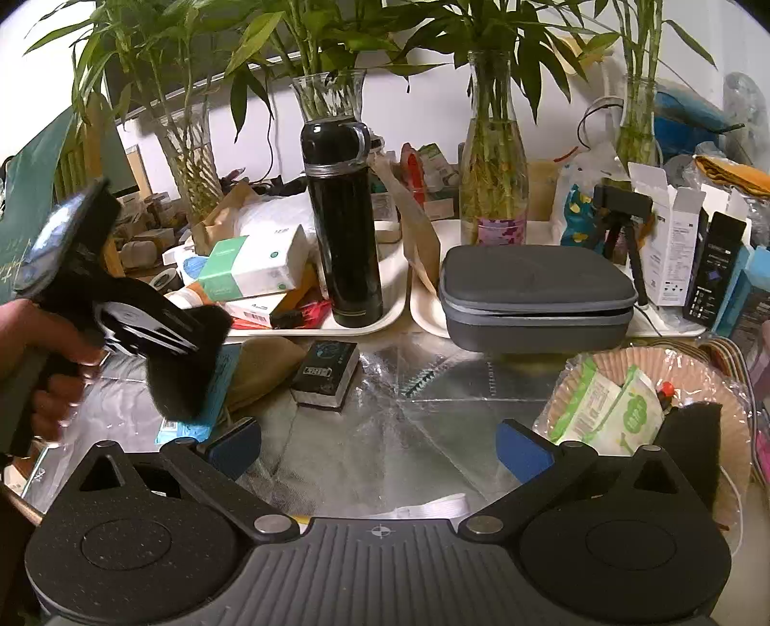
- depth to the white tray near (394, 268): 53 centimetres
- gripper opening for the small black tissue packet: 5 centimetres
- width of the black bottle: 6 centimetres
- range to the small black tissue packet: 35 centimetres
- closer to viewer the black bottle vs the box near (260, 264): the black bottle
